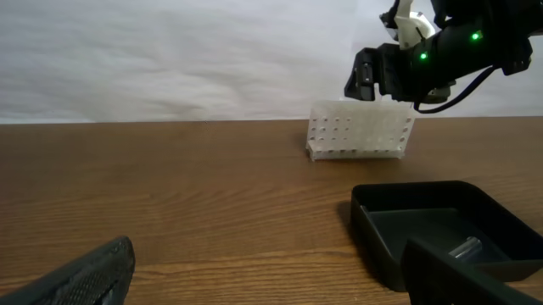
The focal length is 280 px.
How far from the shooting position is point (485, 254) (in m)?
0.327

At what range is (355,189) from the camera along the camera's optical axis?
361mm

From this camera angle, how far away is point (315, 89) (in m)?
0.627

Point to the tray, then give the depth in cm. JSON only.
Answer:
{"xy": [373, 229], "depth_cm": 30.1}

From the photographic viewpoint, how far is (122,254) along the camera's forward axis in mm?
92

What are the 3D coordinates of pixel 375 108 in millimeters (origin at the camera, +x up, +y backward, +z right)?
(76, -471, 189)

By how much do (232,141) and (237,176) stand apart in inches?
4.93

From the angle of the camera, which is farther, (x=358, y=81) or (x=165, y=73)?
(x=165, y=73)

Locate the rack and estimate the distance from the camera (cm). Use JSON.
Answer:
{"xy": [361, 136], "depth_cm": 49.2}

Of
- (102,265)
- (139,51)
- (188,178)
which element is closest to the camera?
(102,265)

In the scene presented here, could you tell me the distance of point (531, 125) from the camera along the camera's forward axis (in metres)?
0.697

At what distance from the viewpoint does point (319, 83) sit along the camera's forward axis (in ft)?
2.040

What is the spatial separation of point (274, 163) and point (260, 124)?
0.162 m

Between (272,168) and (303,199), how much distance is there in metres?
0.093

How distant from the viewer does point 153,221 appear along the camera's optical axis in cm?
35.1

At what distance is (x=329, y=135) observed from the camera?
0.483 meters

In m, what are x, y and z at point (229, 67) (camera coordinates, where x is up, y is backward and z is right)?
(0.180, -0.576, -0.075)

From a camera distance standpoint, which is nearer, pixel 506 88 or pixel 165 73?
pixel 165 73

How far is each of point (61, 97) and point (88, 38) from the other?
142mm
